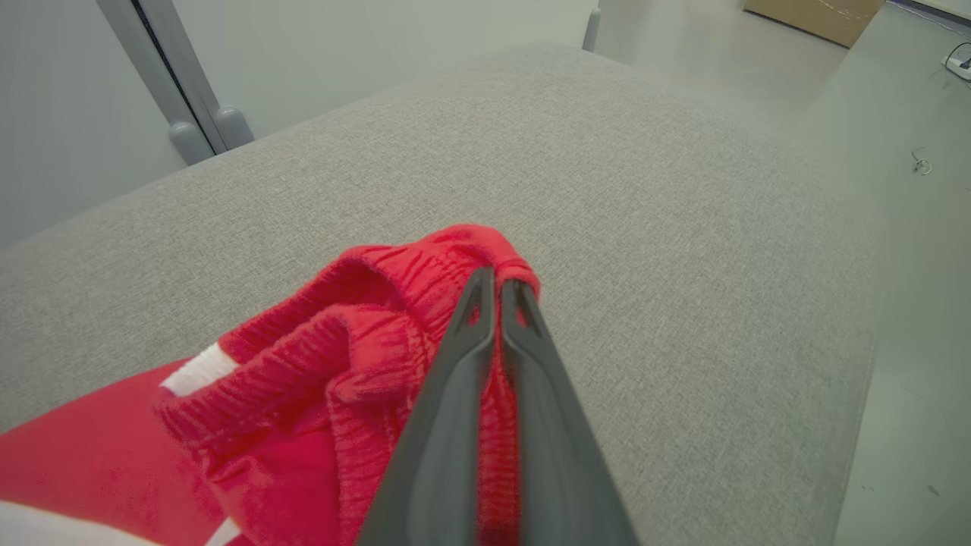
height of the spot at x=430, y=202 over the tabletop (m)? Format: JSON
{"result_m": 0.000}
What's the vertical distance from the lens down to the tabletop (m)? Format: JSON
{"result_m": 0.190}
